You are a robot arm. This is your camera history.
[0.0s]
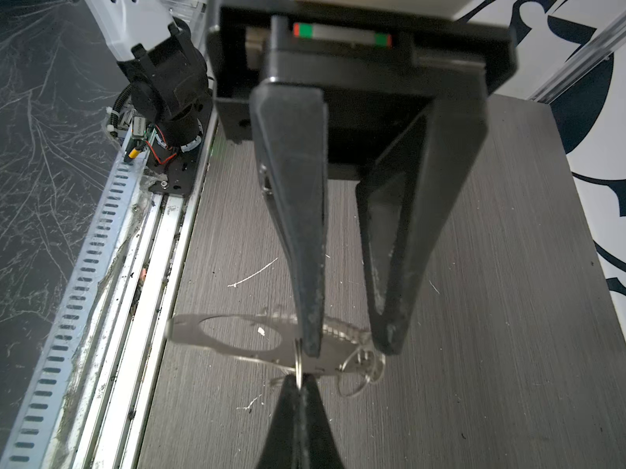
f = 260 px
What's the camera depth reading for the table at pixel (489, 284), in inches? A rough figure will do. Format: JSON {"result_in": 17}
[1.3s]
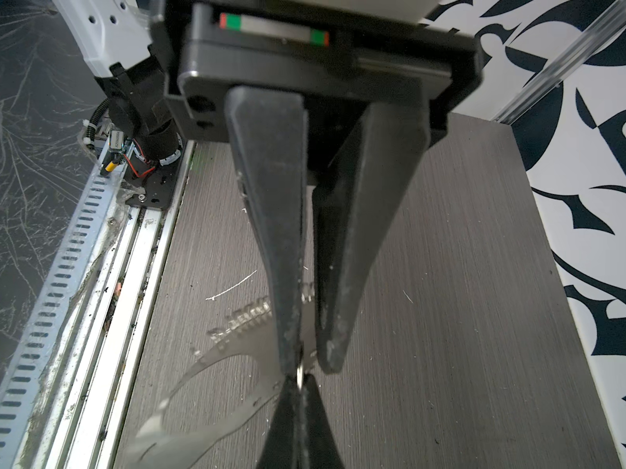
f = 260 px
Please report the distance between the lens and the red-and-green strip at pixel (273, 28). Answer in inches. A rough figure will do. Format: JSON {"result_in": 3}
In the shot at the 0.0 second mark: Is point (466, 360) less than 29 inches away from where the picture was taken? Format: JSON {"result": true}
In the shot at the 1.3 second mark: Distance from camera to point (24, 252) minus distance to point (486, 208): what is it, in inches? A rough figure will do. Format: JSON {"result_in": -10}
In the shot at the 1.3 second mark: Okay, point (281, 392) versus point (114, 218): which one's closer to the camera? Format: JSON {"result": "point (281, 392)"}
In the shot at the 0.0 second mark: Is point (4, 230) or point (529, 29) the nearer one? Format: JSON {"result": "point (4, 230)"}
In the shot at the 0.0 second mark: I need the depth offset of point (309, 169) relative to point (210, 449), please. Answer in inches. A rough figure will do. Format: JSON {"result_in": -8}
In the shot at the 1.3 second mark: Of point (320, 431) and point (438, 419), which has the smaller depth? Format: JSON {"result": "point (320, 431)"}
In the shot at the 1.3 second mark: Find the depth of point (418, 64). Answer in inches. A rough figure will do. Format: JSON {"result_in": 3}
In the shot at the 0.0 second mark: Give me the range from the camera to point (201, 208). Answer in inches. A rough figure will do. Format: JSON {"result_in": 15}
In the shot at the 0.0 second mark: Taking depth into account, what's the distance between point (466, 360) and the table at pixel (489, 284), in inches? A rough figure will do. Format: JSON {"result_in": 5}
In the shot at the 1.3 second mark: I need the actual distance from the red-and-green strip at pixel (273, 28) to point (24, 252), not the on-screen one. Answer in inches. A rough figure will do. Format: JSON {"result_in": 17}
